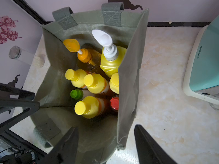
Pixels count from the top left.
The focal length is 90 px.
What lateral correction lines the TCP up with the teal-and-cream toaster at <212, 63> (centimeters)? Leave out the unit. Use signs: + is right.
+29.0

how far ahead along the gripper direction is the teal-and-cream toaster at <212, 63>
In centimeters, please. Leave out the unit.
18.2

